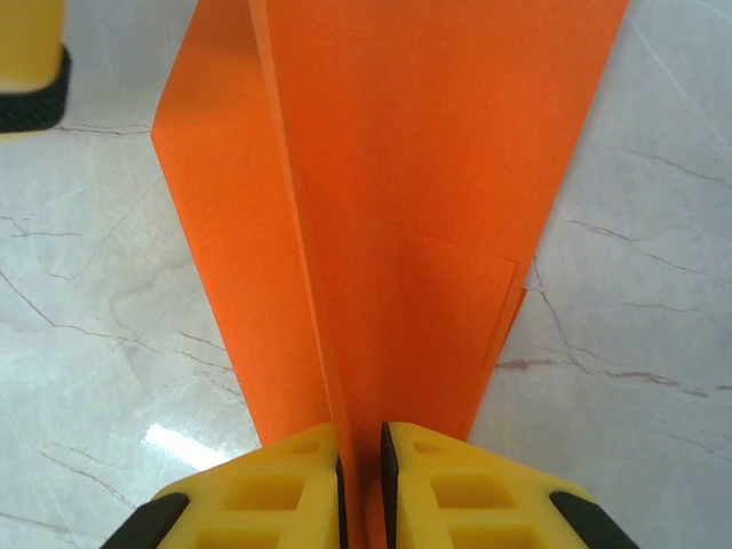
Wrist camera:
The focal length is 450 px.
Operator: What is the Euclidean distance between point column 161, row 407 and point column 232, row 332, in centimetres?
Robot: Estimated: 2.6cm.
Operator: please estimate depth for point column 232, row 332
Report lengths in centimetres.
Robot: The depth is 10.2cm.
Operator: what is distance of point column 161, row 407 to the camera
Report lengths in centimetres.
Robot: It's about 10.6cm away.
Operator: At what distance from the camera does point column 58, row 209 appear, in centimetres?
Robot: Maybe 11.5cm.
Operator: Between point column 679, row 415 and point column 97, row 308, what's the distance, in centimetres?
Robot: About 13.0cm apart.
Operator: Do you think point column 97, row 308 or point column 625, row 356 is closer to the camera?
Robot: Point column 625, row 356 sits closer.
